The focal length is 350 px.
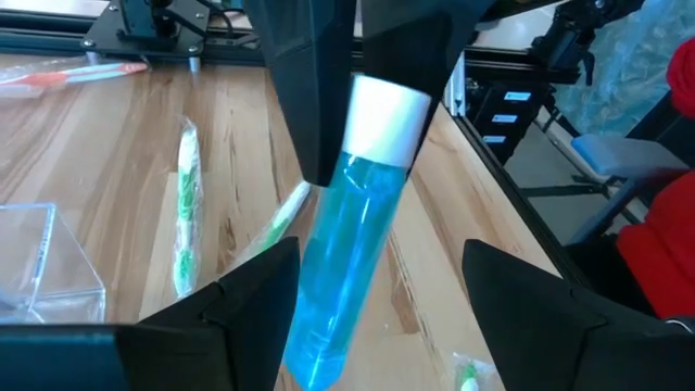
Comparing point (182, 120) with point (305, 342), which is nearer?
point (305, 342)

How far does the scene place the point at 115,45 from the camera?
389mm

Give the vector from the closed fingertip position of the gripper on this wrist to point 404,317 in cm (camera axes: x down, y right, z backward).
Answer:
(6.3, 2.7, -13.1)

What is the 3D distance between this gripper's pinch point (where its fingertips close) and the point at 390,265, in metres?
0.17

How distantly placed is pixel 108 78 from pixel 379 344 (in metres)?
0.40

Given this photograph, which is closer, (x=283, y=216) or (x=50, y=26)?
(x=283, y=216)

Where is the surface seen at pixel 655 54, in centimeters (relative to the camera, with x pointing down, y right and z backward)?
(-65.3, 138.7, -158.0)

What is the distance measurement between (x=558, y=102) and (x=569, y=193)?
637 mm

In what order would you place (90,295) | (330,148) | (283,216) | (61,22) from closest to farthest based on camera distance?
(330,148) → (90,295) → (283,216) → (61,22)

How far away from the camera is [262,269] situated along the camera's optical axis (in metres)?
0.08

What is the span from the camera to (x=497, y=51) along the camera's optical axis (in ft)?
1.86

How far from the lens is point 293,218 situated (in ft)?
0.94

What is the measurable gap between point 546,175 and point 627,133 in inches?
16.21

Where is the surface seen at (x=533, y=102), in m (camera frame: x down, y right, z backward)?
(-0.157, 0.301, -0.573)

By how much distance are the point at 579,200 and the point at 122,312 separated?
1995 millimetres

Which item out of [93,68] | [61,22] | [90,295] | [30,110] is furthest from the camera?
[61,22]

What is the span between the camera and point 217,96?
39.5 cm

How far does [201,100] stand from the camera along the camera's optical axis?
38.4 cm

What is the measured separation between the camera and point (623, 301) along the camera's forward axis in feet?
1.64

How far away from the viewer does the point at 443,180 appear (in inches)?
13.89

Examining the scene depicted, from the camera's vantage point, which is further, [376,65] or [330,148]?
[376,65]

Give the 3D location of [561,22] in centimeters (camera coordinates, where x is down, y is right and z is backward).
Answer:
(-26.9, 32.4, -53.1)

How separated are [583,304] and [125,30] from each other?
502 millimetres

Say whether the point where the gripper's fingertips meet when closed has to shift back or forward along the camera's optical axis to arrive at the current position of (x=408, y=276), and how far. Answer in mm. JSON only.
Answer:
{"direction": "forward", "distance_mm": 156}

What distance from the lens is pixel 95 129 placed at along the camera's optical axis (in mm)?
323

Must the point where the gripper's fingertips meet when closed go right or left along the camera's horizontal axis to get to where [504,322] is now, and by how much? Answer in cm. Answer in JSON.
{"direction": "right", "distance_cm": 2.7}

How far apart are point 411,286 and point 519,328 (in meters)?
0.19
